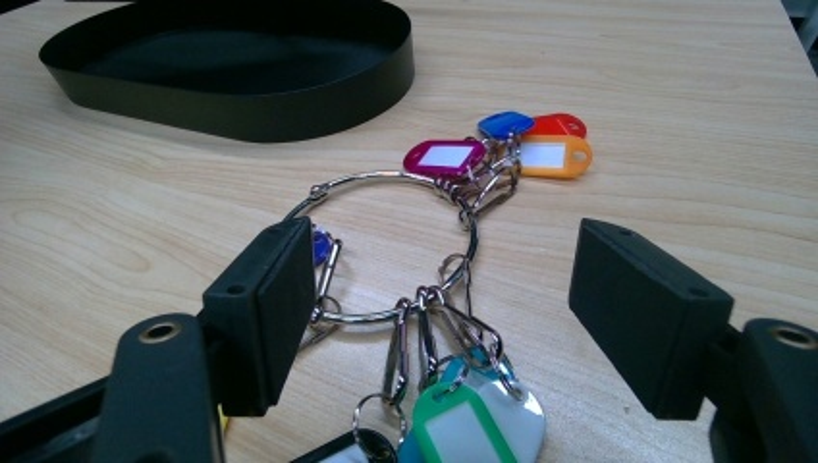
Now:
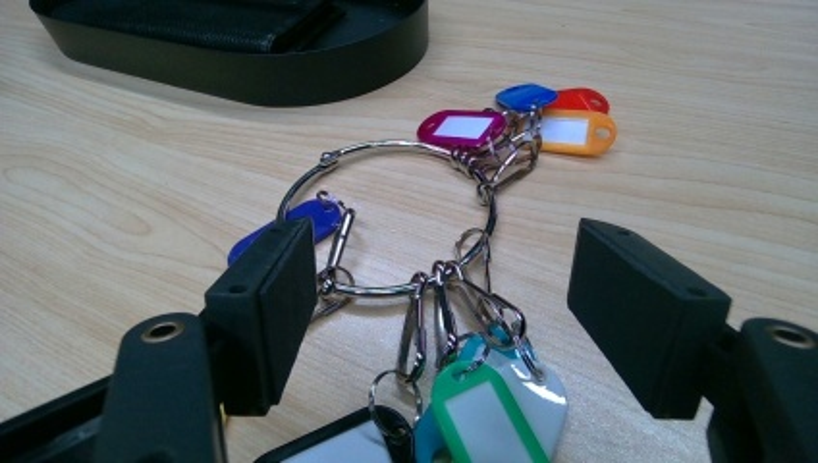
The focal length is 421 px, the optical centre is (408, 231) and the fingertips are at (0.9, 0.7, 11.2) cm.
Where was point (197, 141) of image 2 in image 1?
[195, 179]
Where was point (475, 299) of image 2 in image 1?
[457, 323]
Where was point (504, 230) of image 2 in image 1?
[485, 254]
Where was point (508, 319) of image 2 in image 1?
[486, 341]
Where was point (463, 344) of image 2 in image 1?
[445, 366]
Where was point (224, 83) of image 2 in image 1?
[221, 122]
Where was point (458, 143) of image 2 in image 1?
[440, 172]
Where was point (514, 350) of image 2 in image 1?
[493, 370]
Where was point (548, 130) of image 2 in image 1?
[528, 155]
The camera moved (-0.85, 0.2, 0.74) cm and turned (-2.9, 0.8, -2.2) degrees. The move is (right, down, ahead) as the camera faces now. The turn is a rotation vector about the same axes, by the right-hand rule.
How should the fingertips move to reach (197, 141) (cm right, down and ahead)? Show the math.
Match in image 1: (195, 179)
Lens distortion: small
Corrected for the turn = (195, 179) rotated by (2.9, -0.8, 2.2) degrees = (188, 148)
Parallax in x = 188 - 197 = -9 px, too small to triangulate
Depth ≈ 21.4 cm
Right of the camera = (x - centre x) * depth / focal length = (197 - 408) * 21.4 / 421 = -10.7 cm
Down from the camera = (y - centre y) * depth / focal length = (141 - 231) * 21.4 / 421 = -4.6 cm
Offset = (right, down, depth) - fingertips = (-10.7, -4.6, 21.4) - (0.9, 0.7, 11.2) = (-11.6, -5.3, 10.2) cm
Between the fingers? no
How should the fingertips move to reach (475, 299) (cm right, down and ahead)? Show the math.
Match in image 1: (457, 323)
Lens distortion: small
Corrected for the turn = (457, 323) rotated by (2.9, -0.8, 2.2) degrees = (447, 302)
Parallax in x = 447 - 475 = -28 px
Pixels from centre = 447 - 408 = 39 px
Depth = (focal length * move right - pixels from centre * move ahead) / parallax = (421 * (-0.85) - 39 * 0.74) / (-28) = (-357.85 - 28.86) / (-28) = -386.71 / (-28) = 13.8 cm
Right of the camera = (x - centre x) * depth / focal length = (475 - 408) * 13.8 / 421 = 2.2 cm
Down from the camera = (y - centre y) * depth / focal length = (299 - 231) * 13.8 / 421 = 2.2 cm
Offset = (right, down, depth) - fingertips = (2.2, 2.2, 13.8) - (0.9, 0.7, 11.2) = (1.3, 1.5, 2.6) cm
Between the fingers? no
